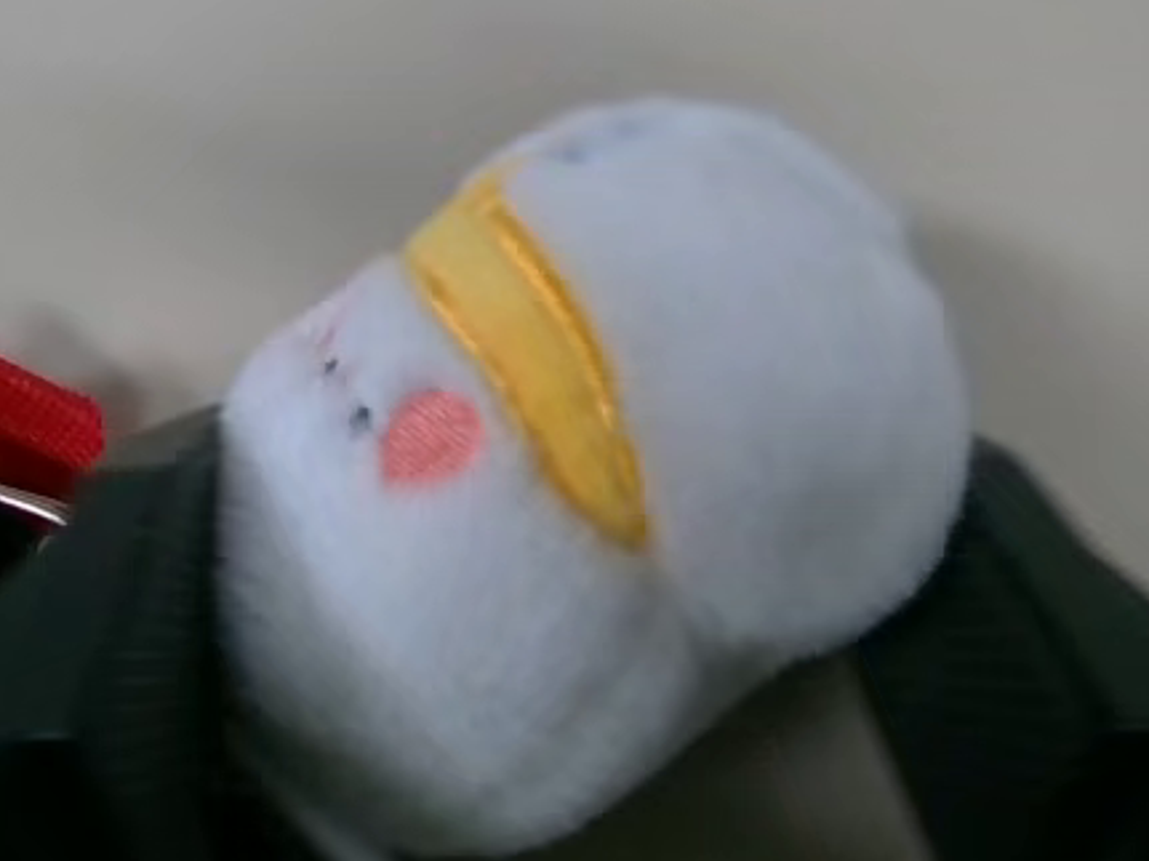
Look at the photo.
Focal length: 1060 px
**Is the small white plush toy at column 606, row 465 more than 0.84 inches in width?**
Yes

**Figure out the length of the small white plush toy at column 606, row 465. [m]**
0.060 metres

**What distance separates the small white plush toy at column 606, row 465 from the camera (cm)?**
6.8 centimetres

